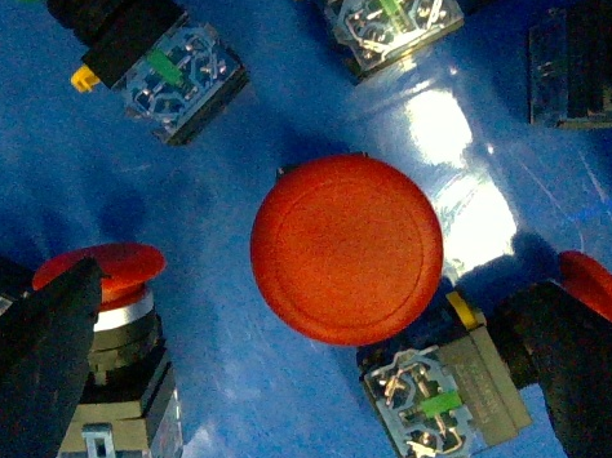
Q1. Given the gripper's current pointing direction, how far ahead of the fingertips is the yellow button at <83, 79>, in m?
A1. approximately 0.070m

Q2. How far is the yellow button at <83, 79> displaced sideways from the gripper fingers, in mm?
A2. 63mm to the left

